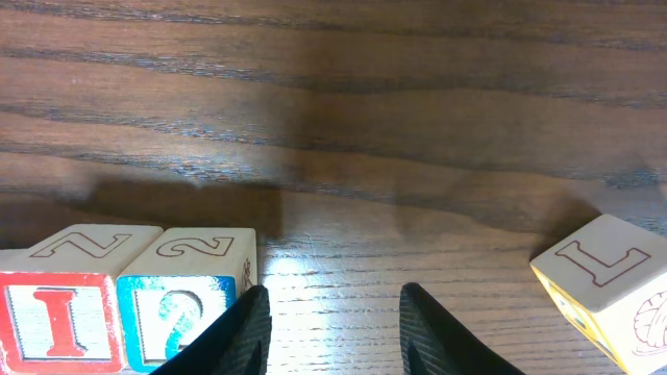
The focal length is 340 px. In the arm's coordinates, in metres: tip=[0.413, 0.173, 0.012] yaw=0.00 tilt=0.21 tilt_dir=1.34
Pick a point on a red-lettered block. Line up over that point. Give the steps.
Red-lettered block: pixel (60, 338)
Spot straight below the gripper: (327, 271)
Gap right in the picture: about -0.070 m
Gap up in the picture: about -0.003 m
Picture right, in the arm's axes = (cos(yaw), sin(yaw)) = (cos(0.00), sin(0.00)) = (1.000, 0.000)
Picture up, in the arm's axes = (-sin(yaw), cos(yaw)) = (0.000, 1.000)
Move = gap right * picture right + gap up * picture up = -0.070 * (1.000, 0.000) + (-0.003) * (0.000, 1.000) = (-0.070, -0.003) m
New position = tip + move = (0.413, 0.173) + (-0.070, -0.003) = (0.343, 0.170) m
Length of the move = sqrt((-0.070)^2 + (-0.003)^2) = 0.070 m
Lined up before moving (within 0.02 m)? 0.070 >= 0.02, so no
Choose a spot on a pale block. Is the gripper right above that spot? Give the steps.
Pale block: pixel (186, 279)
Spot straight below the gripper: (327, 271)
Gap right in the picture: about -0.036 m
Gap up in the picture: about 0.014 m, after correcting for the viewing angle (in raw pixels, the point is below the landing spot)
Picture right, in the arm's axes = (cos(yaw), sin(yaw)) = (cos(0.00), sin(0.00)) = (1.000, 0.000)
Picture up, in the arm's axes = (-sin(yaw), cos(yaw)) = (0.000, 1.000)
Move = gap right * picture right + gap up * picture up = -0.036 * (1.000, 0.000) + 0.014 * (0.000, 1.000) = (-0.036, 0.014) m
New position = tip + move = (0.413, 0.173) + (-0.036, 0.014) = (0.377, 0.187) m
Length of the move = sqrt((-0.036)^2 + 0.014^2) = 0.039 m
Lined up (within 0.02 m)? 0.039 >= 0.02, so no
